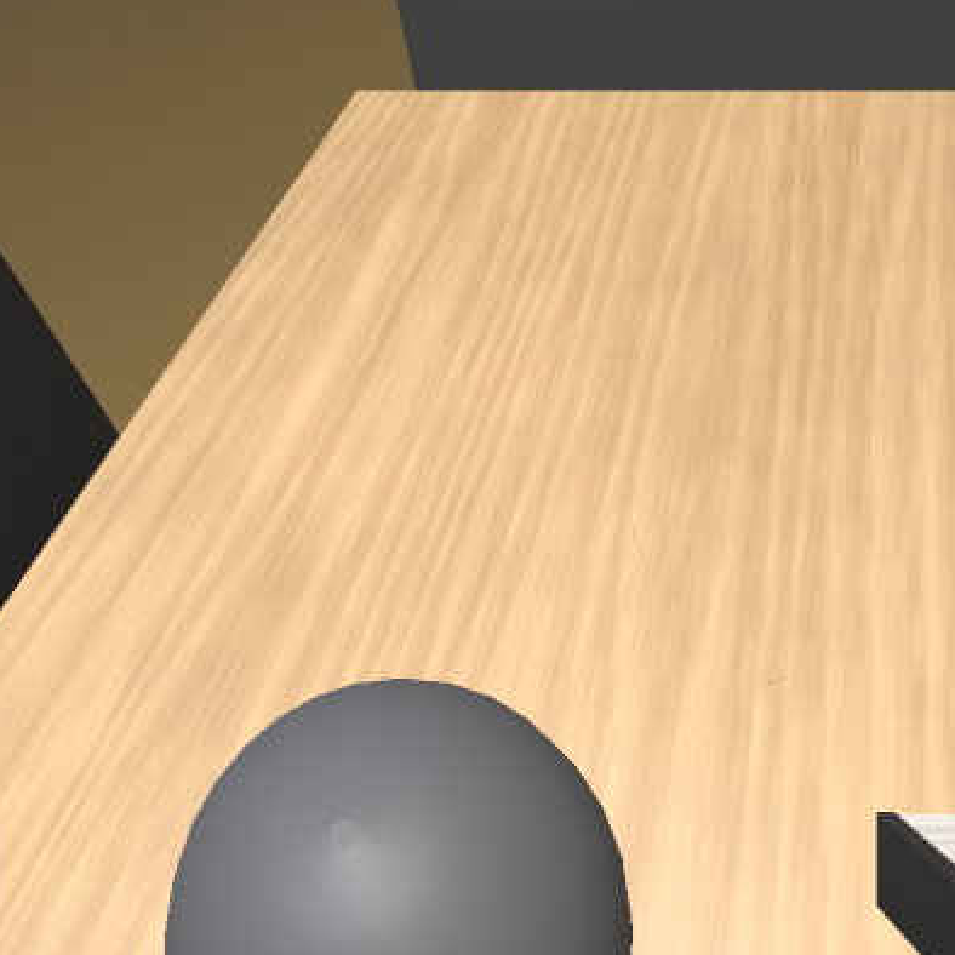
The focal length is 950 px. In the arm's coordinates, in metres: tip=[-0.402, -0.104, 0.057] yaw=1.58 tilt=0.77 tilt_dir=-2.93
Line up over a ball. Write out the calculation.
Ball: pixel (401, 859)
Spot straight below the gripper: (445, 880)
Gap right in the picture ~ -0.005 m
Gap up in the picture ~ 0.002 m
Picture right, in the arm's axes = (cos(yaw), sin(yaw)) = (cos(1.58), sin(1.58)) = (-0.009, 1.000)
Picture up, in the arm's axes = (-sin(yaw), cos(yaw)) = (-1.000, -0.009)
Move = gap right * picture right + gap up * picture up = -0.005 * (-0.009, 1.000) + 0.002 * (-1.000, -0.009) = (-0.002, -0.005) m
Target = tip + move = (-0.402, -0.104) + (-0.002, -0.005) = (-0.404, -0.109) m
Length of the move = sqrt((-0.002)**2 + (-0.005)**2) = 0.005 m
Lined up to begin with (within 0.02 m)? 0.005 < 0.02, so yes
